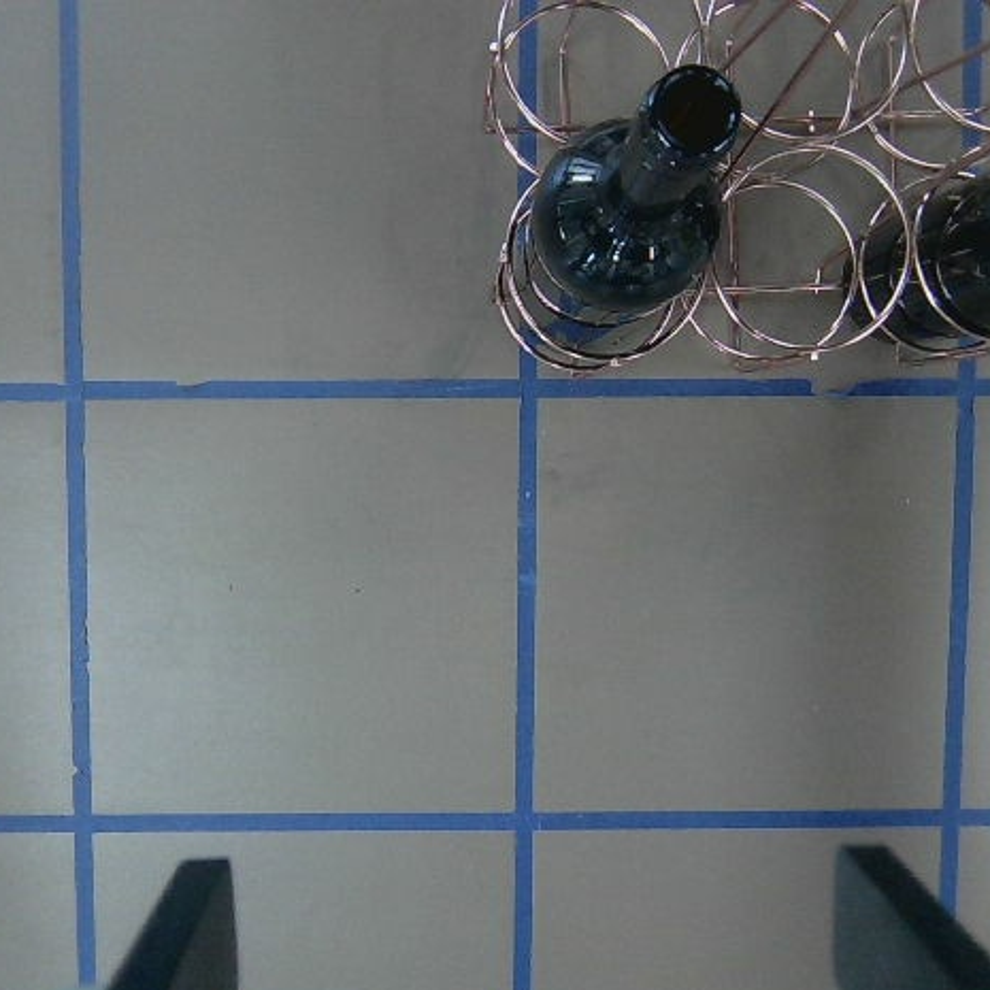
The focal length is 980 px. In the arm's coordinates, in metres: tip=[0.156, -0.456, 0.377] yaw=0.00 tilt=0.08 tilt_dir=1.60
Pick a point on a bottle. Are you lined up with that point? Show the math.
Bottle: at (627, 203)
Where the gripper would land: (480, 608)
Gap right in the picture ≈ 0.049 m
Gap up in the picture ≈ 0.161 m
Picture right, in the arm's axes = (cos(yaw), sin(yaw)) = (cos(0.00), sin(0.00)) = (1.000, 0.000)
Picture up, in the arm's axes = (-sin(yaw), cos(yaw)) = (0.000, 1.000)
Move = gap right × picture right + gap up × picture up = 0.049 × (1.000, 0.000) + 0.161 × (0.000, 1.000) = (0.049, 0.161) m
New position = tip + move = (0.156, -0.456) + (0.049, 0.161) = (0.205, -0.295) m
Length of the move = √(0.049² + 0.161²) = 0.168 m
Lined up (within 0.02 m)? 0.168 ≥ 0.02, so no
